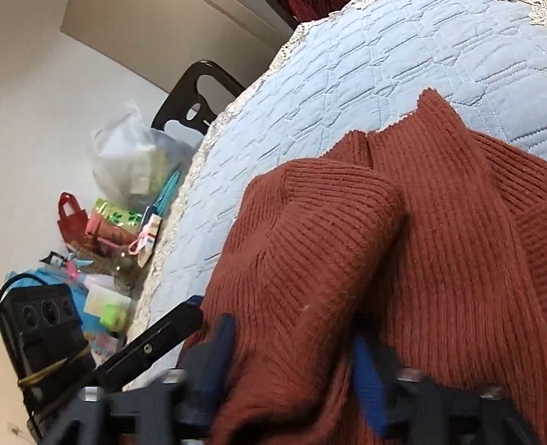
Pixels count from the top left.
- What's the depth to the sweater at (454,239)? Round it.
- 9 cm
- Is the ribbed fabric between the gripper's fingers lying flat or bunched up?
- Bunched up
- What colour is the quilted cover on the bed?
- The quilted cover is pale blue.
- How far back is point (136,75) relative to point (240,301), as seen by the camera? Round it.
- 105 cm
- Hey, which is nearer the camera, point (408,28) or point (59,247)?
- Point (408,28)
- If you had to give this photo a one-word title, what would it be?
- Knitwear
